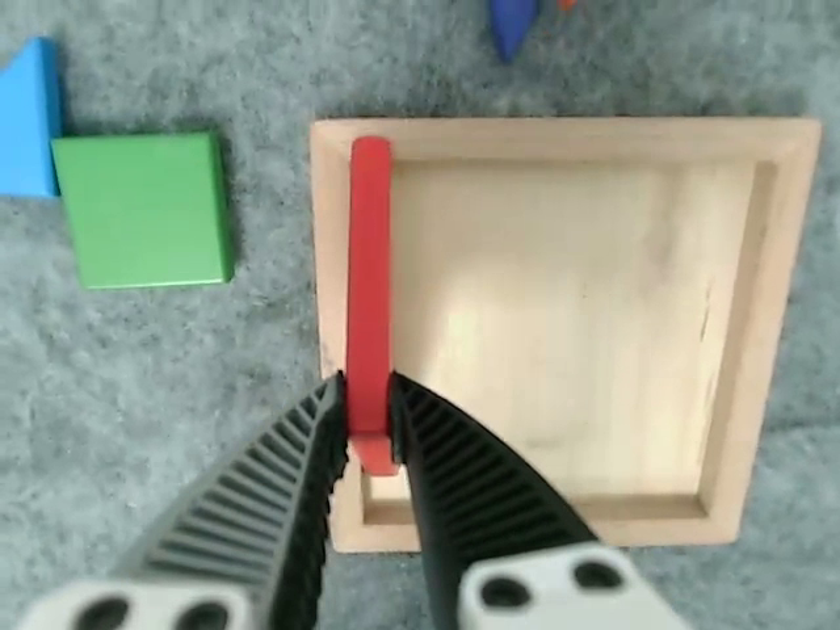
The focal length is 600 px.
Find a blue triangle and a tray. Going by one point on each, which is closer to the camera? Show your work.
Blue triangle: pixel (33, 118), depth ≈ 12.2 cm
Tray: pixel (777, 328), depth ≈ 14.4 cm
Comparison: 12.2 < 14.4
Answer: blue triangle
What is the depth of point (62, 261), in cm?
13.9
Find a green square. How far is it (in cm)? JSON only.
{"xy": [147, 208], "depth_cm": 12.6}
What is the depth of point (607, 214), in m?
0.131
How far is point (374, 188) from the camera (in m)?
0.120
